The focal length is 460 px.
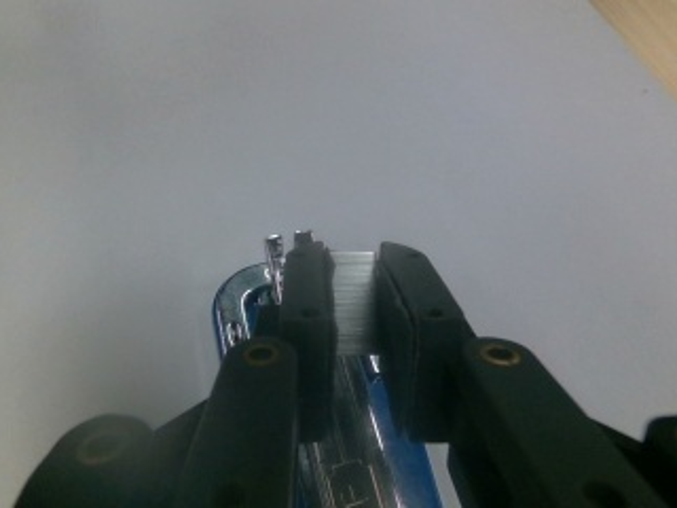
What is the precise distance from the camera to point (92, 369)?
6.04 inches

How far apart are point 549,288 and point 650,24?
0.724ft

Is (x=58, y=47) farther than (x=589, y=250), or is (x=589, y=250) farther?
(x=58, y=47)

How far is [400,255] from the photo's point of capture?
0.322 feet

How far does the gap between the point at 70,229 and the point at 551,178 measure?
20.3 cm

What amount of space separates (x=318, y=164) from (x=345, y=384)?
0.108m

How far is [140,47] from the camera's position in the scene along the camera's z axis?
0.227 meters

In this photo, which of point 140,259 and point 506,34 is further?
point 506,34

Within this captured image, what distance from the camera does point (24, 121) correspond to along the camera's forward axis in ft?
0.658

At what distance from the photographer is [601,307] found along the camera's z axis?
0.179 metres

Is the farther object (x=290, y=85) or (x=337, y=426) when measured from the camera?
(x=290, y=85)

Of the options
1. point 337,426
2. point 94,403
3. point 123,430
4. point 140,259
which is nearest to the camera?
point 123,430

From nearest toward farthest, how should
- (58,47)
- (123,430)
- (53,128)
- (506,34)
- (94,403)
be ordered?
1. (123,430)
2. (94,403)
3. (53,128)
4. (58,47)
5. (506,34)

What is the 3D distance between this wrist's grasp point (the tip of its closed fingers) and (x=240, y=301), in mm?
51

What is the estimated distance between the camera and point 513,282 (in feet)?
0.594

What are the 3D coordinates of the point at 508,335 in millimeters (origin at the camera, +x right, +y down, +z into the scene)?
(62, 30, 171)

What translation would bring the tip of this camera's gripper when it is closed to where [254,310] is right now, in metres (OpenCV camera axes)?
(-0.029, 0.012, 0.034)

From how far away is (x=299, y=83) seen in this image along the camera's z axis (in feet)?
0.729

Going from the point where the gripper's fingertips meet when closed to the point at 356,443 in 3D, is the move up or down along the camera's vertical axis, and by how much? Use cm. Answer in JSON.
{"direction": "down", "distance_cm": 4.3}

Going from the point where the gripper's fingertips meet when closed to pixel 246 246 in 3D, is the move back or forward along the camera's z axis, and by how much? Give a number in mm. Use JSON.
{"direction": "forward", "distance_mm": 67}

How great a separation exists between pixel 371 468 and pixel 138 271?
0.364 ft

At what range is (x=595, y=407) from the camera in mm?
162

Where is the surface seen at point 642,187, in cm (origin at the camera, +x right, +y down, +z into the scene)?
(13.1, -2.9, 20.7)

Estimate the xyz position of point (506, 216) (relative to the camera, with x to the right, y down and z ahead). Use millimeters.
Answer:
(69, -15, 195)

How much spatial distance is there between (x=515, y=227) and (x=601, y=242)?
3.5 cm

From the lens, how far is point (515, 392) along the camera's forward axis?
6.3cm

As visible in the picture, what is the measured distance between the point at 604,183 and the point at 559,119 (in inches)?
1.49
